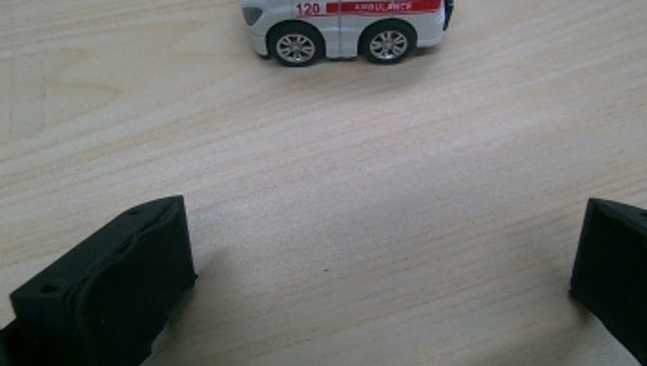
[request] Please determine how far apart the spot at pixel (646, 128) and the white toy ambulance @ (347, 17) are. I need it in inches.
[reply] around 3.7 inches
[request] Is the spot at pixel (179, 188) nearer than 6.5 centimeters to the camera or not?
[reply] no
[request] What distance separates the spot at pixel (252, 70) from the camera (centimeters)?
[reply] around 12.9 centimeters
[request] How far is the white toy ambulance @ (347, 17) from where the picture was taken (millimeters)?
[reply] around 113 millimeters
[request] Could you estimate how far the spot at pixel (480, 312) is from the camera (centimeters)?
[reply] around 9.0 centimeters
